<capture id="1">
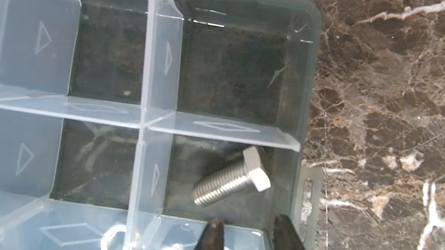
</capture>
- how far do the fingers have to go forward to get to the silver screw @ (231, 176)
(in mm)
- About 51 mm along the axis.
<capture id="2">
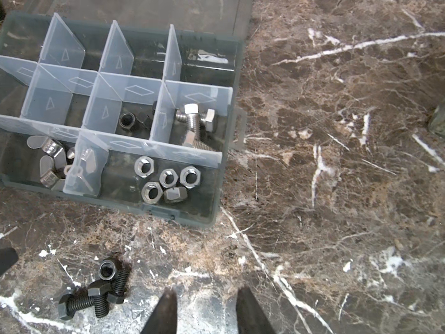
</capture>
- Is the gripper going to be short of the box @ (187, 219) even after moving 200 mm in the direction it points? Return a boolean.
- false
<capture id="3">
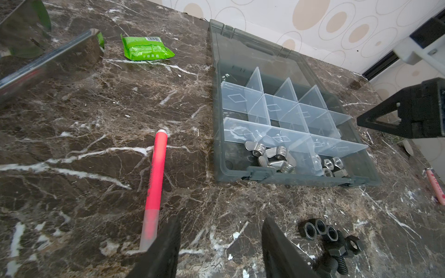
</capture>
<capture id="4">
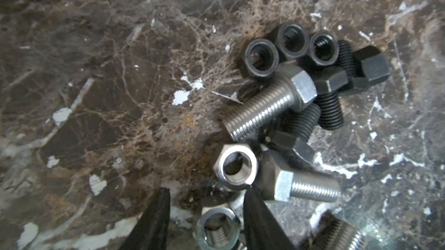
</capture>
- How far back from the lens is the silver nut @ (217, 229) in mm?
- 100 mm or so.
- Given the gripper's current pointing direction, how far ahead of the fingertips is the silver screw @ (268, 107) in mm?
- About 19 mm along the axis.
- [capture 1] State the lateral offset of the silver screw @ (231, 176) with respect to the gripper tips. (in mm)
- Probably 9 mm left.
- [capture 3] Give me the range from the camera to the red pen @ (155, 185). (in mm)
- 184 mm, roughly.
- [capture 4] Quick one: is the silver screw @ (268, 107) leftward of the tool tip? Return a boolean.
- false
